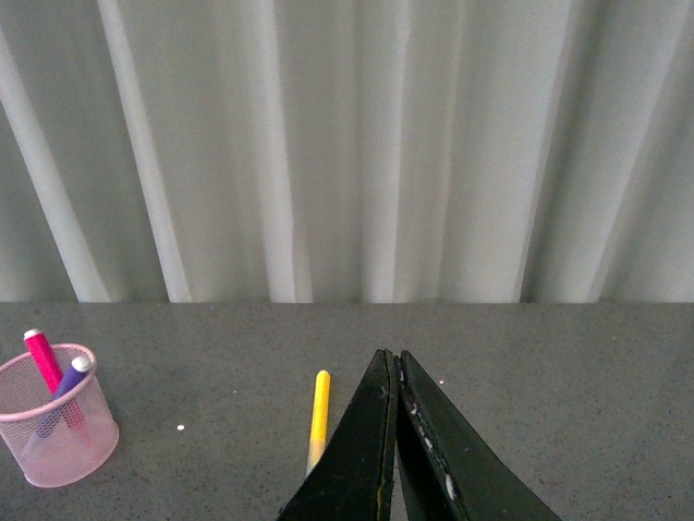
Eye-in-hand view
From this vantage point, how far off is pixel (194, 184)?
Approximately 58.0 cm
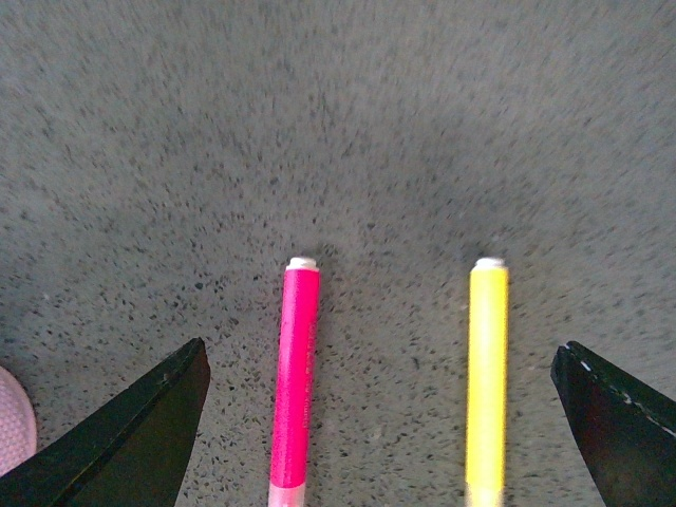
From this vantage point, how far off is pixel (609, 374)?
Approximately 8.3 cm
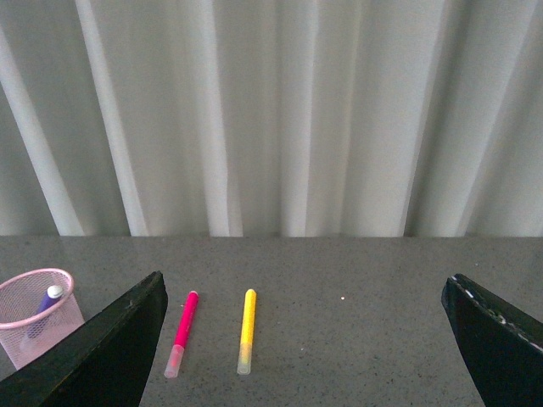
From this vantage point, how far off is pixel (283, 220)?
Approximately 66.6 cm
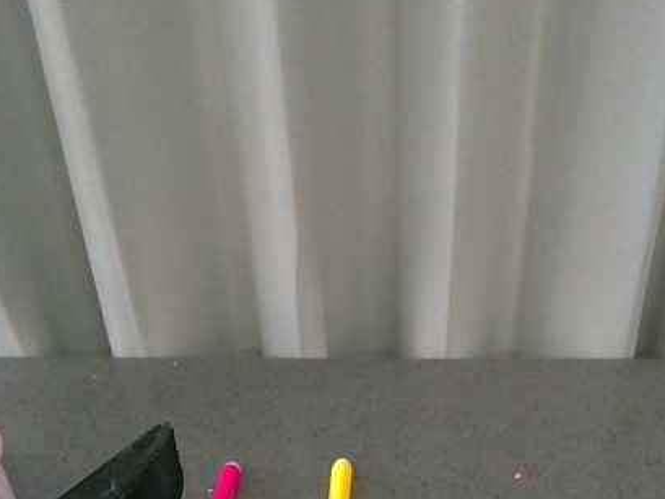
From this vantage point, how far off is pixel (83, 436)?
Approximately 55.7 cm
